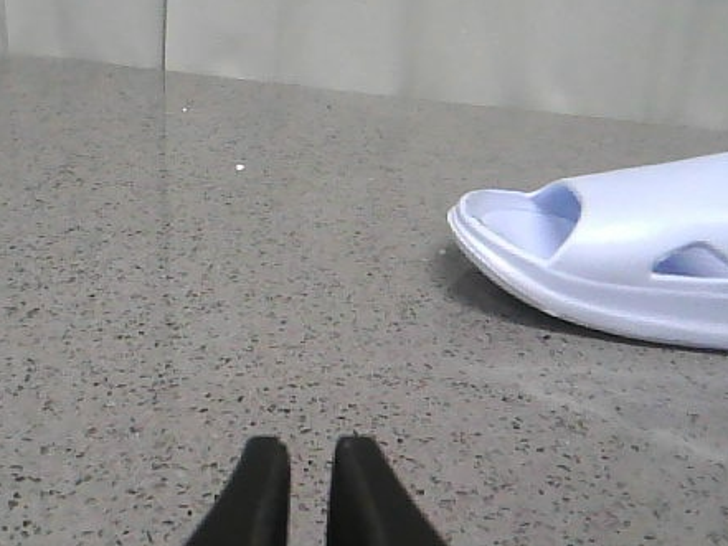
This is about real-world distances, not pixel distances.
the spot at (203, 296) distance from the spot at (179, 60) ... 35.8 cm
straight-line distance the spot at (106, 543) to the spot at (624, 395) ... 17.8 cm
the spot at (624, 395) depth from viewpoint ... 28.7 cm
